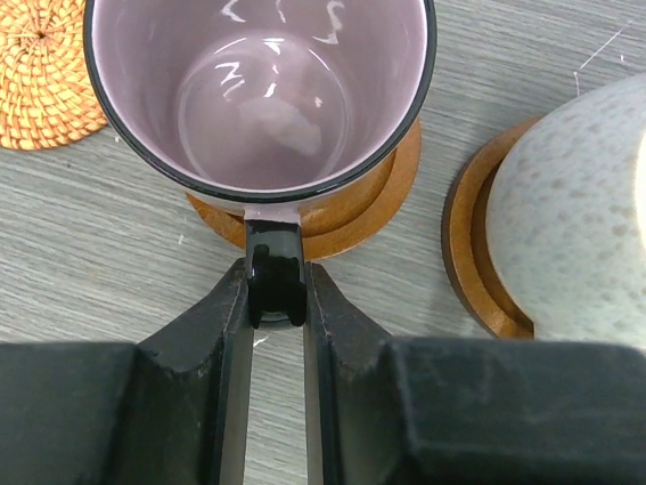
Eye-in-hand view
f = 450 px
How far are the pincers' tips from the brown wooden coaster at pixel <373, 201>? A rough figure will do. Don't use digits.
Six centimetres
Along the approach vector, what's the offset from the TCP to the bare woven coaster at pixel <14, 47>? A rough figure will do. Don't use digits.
Eleven centimetres
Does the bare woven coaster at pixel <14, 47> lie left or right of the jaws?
Left
